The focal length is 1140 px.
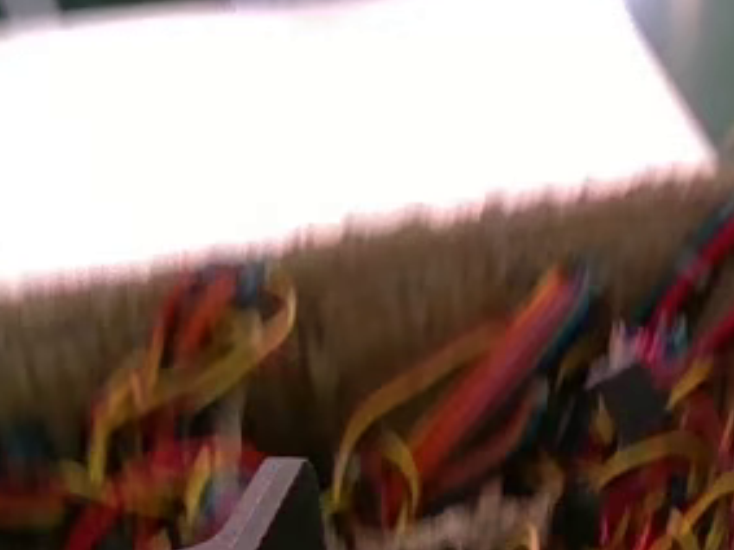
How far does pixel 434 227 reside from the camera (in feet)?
1.276

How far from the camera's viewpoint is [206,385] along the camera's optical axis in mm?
344

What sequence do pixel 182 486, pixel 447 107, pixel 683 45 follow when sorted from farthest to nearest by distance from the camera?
pixel 683 45 > pixel 447 107 > pixel 182 486

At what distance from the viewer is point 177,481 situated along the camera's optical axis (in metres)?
0.340

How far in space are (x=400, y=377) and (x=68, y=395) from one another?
0.348 ft

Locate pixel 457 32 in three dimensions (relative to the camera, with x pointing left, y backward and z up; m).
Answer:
(-0.077, -0.958, 0.196)

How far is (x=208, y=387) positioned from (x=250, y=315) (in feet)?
0.086

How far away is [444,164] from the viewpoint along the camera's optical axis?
2.716 ft

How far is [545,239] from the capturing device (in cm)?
39.6

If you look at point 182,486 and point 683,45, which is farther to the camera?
point 683,45

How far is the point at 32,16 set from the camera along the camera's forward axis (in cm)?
155.9

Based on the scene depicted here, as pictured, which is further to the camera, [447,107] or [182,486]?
[447,107]

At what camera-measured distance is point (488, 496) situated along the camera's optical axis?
0.382 m

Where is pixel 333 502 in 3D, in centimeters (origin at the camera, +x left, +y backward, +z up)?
(1.1, -38.2, -7.6)

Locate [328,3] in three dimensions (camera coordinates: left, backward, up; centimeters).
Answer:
(2.6, -100.2, 22.2)

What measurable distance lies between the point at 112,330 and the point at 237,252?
0.045 meters

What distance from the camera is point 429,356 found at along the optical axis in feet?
1.318

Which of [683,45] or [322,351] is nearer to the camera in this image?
[322,351]

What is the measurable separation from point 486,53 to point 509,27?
0.045 m

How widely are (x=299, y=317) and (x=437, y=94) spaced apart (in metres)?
0.533

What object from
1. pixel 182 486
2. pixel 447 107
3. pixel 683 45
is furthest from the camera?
pixel 683 45

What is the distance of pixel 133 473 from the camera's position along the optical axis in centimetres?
34.8

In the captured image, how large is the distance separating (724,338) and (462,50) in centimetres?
60.1
